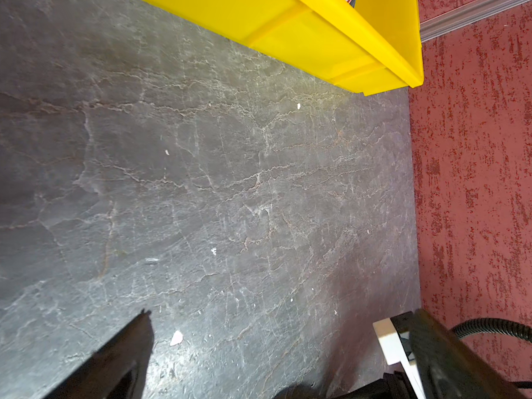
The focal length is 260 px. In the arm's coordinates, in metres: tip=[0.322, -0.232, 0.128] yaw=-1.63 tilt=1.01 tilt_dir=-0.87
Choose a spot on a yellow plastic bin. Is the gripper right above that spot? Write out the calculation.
Yellow plastic bin: pixel (275, 21)
Spot straight below the gripper: (146, 278)
Error right in the image ≈ 0.061 m
Error up in the image ≈ 0.179 m
Image right, in the arm's axes = (cos(yaw), sin(yaw)) = (cos(-1.63), sin(-1.63)) = (-0.059, -0.998)
Image up, in the arm's axes = (-sin(yaw), cos(yaw)) = (0.998, -0.059)
Move = error right · image right + error up · image up = 0.061 · (-0.059, -0.998) + 0.179 · (0.998, -0.059) = (0.175, -0.071) m
Target = tip + move = (0.322, -0.232) + (0.175, -0.071) = (0.497, -0.303) m
Distance to move = √(0.175² + (-0.071)²) = 0.189 m
Lined up (within 0.02 m)? 0.189 ≥ 0.02, so no
